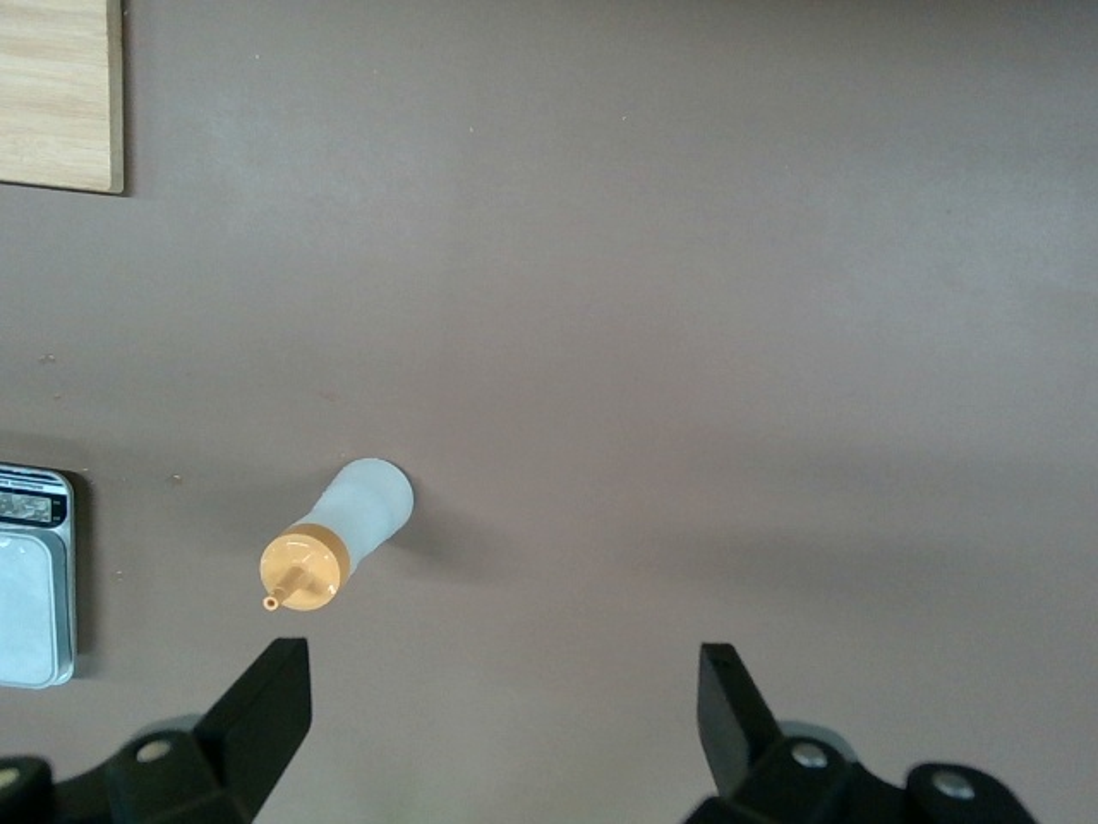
**Quick check: width of the bottle? Reply in plain English.**
The width of the bottle is 4.7 centimetres.

**Now find how far the scale at x=36, y=496 is from the bottle at x=306, y=565. Reply in plain English.**
A string stretched from the bottle at x=306, y=565 to the scale at x=36, y=496 would measure 32.9 centimetres.

**Of the scale and the bottle, which is a longer way from the camera? Reply in plain English.**
Between the scale and the bottle, the greater distance from the camera belongs to the scale.

